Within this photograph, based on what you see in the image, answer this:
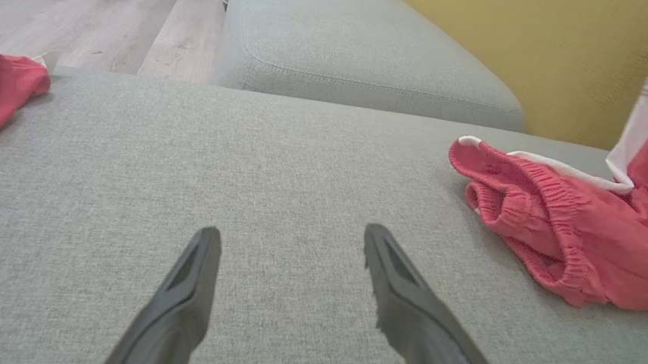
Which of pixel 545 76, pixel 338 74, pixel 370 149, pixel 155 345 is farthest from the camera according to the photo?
pixel 545 76

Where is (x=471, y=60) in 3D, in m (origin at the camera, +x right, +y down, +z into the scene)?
(0.315, -0.260, 0.839)

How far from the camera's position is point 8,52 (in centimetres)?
105.8

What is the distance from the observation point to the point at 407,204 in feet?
0.905

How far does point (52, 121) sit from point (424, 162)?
0.298 m

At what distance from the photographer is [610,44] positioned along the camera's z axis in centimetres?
65.1

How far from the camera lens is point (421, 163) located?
0.334 meters

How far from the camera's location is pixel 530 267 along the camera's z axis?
24.5 cm

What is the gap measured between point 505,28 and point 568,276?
2.677 ft

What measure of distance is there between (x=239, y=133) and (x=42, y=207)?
0.500 ft

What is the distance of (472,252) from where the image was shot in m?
0.252

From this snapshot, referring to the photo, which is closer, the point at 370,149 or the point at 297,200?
the point at 297,200

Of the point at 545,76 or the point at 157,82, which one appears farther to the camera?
the point at 545,76

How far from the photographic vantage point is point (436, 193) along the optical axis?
29.8 centimetres

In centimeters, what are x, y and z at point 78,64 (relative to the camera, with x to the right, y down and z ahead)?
(-76.7, -37.2, 110.8)

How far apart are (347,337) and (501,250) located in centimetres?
14.0

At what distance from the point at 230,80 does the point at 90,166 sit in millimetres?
415

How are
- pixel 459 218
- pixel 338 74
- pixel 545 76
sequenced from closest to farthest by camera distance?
pixel 459 218 → pixel 338 74 → pixel 545 76

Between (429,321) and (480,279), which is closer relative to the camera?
(429,321)

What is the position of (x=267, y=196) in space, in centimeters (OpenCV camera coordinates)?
(-3.8, 1.0, 24.3)

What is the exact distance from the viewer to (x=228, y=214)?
0.221 meters

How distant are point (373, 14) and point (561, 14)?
364 millimetres

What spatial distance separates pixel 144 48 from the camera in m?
1.321
